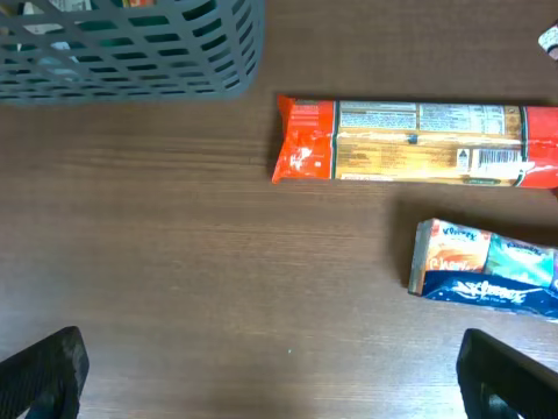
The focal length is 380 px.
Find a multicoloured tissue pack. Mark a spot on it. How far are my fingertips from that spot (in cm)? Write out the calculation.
Where the fingertips would meet: pixel (272, 347), depth ≈ 9.5 cm
Multicoloured tissue pack: pixel (477, 268), depth ≈ 32.6 cm
Ahead = object depth - fingertip depth = 32.6 - 9.5 = 23.1 cm
Right of the fingertips ≈ 17.7 cm
Down from the fingertips ≈ 1.7 cm
Total distance = √(ahead² + right² + down²) = √(23.1² + 17.7² + 1.7²) = 29.2 cm
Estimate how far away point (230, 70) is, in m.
0.342
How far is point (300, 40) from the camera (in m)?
0.432
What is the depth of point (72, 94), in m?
0.387
